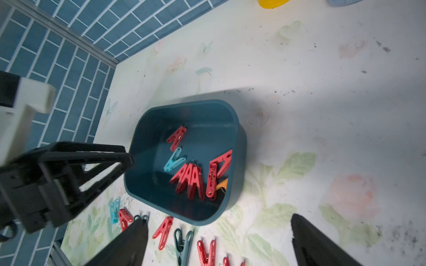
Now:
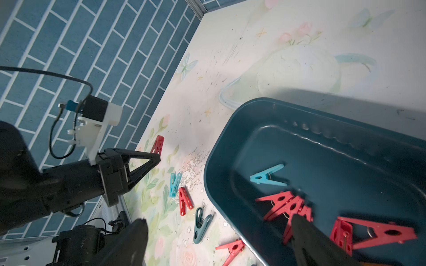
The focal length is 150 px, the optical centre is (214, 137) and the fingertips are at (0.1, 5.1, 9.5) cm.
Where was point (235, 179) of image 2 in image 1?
[157, 177]
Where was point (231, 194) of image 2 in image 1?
[156, 189]
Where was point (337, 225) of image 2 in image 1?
[209, 167]
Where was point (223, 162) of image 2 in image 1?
[143, 168]
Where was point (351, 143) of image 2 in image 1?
[211, 116]
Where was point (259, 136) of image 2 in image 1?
[165, 139]
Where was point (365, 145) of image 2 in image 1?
[216, 114]
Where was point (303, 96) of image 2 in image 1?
[184, 100]
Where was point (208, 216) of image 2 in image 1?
[144, 216]
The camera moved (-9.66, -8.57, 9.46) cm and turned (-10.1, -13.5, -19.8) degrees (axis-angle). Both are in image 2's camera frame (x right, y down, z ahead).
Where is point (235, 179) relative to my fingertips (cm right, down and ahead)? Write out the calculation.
In image 1: (157, 177)
Lens distortion: small
Corrected for the turn = (157, 177) rotated by (10.1, 13.5, 19.8) degrees = (190, 135)
Shift in x = 190 - 235 = -45 px
Pixels from centre = 190 - 214 = -24 px
Depth = (focal length * move right - pixels from centre * move ahead) / shift = (150 * (-9.66) - (-24) * 9.46) / (-45) = (-1449 - (-227.04)) / (-45) = -1221.96 / (-45) = 27.2 cm
Right of the camera ~ 3.7 cm
Down from the camera ~ 7.1 cm
Offset = (right, down, depth) - fingertips = (3.7, 7.1, 27.2) - (0.1, 5.1, 9.5) = (3.6, 2.0, 17.7) cm
If I closed now, would that point be between the fingertips? no
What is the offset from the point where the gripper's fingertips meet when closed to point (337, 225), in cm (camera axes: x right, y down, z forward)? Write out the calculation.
In image 1: (209, 167)
Lens distortion: small
Corrected for the turn = (209, 167) rotated by (10.1, 13.5, 19.8) degrees = (239, 143)
Shift in x = 239 - 337 = -98 px
Pixels from centre = 239 - 214 = 25 px
Depth = (focal length * move right - pixels from centre * move ahead) / shift = (150 * (-9.66) - 25 * 9.46) / (-98) = (-1449 - 236.5) / (-98) = -1685.5 / (-98) = 17.2 cm
Right of the camera ~ 14.1 cm
Down from the camera ~ 9.5 cm
Offset = (right, down, depth) - fingertips = (14.1, 9.5, 17.2) - (0.1, 5.1, 9.5) = (14.0, 4.4, 7.7) cm
If I closed now, would that point be between the fingertips? no
